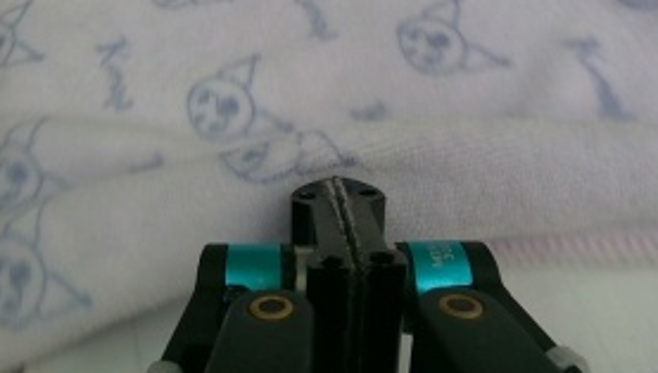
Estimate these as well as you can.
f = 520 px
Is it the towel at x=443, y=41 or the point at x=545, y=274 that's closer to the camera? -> That would be the point at x=545, y=274.
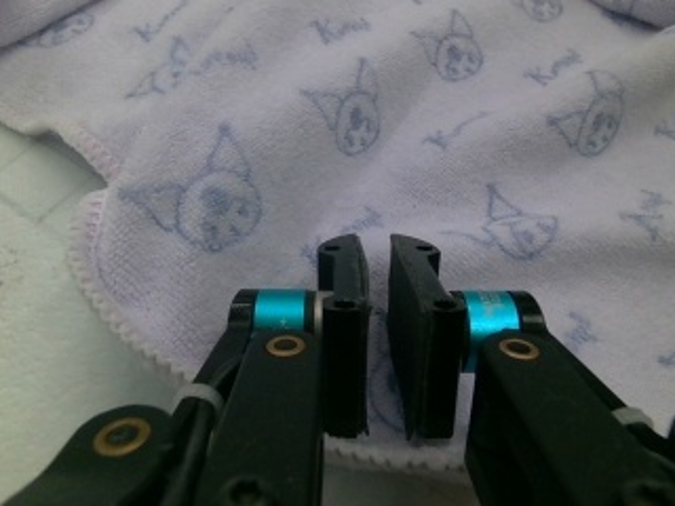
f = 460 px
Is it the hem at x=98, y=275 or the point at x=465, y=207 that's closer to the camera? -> That would be the hem at x=98, y=275.
